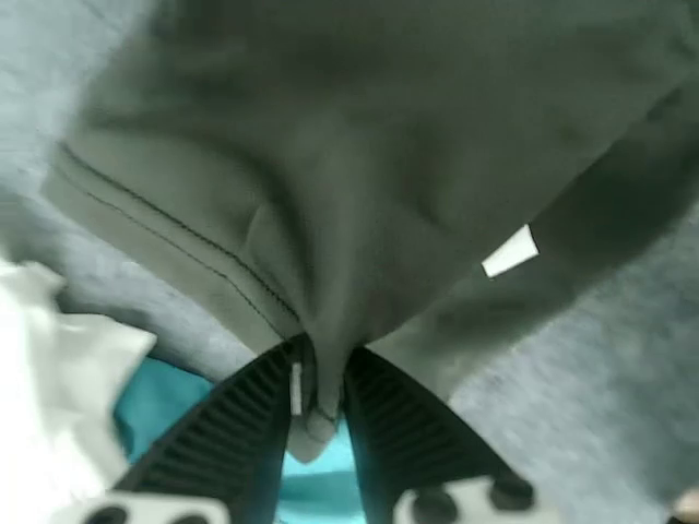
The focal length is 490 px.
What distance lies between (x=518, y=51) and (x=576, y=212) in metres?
0.055

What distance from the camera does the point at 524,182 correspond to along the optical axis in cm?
15.9

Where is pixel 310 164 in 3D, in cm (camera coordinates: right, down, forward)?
(-1.2, -3.2, 15.7)

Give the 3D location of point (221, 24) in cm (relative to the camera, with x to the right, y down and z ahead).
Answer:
(-3.8, -7.2, 14.9)

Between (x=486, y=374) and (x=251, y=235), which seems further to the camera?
(x=486, y=374)

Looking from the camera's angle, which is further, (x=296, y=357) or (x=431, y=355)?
(x=431, y=355)

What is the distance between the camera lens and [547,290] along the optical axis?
6.75 inches

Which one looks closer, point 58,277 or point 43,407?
point 43,407

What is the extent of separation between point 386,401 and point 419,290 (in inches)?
2.56

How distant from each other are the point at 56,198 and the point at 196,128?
0.067 m

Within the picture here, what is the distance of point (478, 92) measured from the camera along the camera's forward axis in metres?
0.151

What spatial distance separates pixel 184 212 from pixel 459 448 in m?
0.115

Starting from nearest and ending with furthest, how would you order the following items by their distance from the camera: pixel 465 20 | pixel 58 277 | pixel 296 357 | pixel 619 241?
1. pixel 296 357
2. pixel 465 20
3. pixel 619 241
4. pixel 58 277

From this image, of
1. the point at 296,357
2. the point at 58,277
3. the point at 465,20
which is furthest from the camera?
the point at 58,277

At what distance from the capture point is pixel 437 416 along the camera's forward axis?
0.321 feet

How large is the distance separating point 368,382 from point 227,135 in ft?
0.298

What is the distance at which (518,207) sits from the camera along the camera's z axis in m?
0.162

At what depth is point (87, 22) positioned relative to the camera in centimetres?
16.2

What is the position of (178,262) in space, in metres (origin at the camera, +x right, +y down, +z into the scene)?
(-0.058, 0.000, 0.170)

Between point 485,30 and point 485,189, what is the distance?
47 millimetres

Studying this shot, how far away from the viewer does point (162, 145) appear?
15.6cm

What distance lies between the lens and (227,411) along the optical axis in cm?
10.0

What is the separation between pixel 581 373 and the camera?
0.199 m
